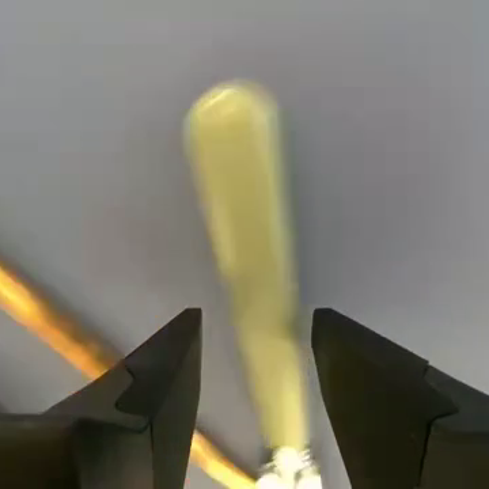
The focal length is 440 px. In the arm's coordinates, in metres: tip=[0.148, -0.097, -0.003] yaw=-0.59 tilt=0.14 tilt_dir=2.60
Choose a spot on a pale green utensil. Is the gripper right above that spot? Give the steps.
Pale green utensil: pixel (246, 231)
Spot straight below the gripper: (258, 307)
Offset right in the picture ≈ -0.004 m
Offset up in the picture ≈ 0.022 m
Picture right, in the arm's axes = (cos(yaw), sin(yaw)) = (cos(-0.59), sin(-0.59)) = (0.831, -0.556)
Picture up, in the arm's axes = (-sin(yaw), cos(yaw)) = (0.556, 0.831)
Move = offset right · picture right + offset up · picture up = -0.004 · (0.831, -0.556) + 0.022 · (0.556, 0.831) = (0.009, 0.021) m
Goal = tip + move = (0.148, -0.097) + (0.009, 0.021) = (0.157, -0.076) m
Length of the move = √(0.009² + 0.021²) = 0.023 m
Lined up (within 0.02 m)? 0.023 ≥ 0.02, so no
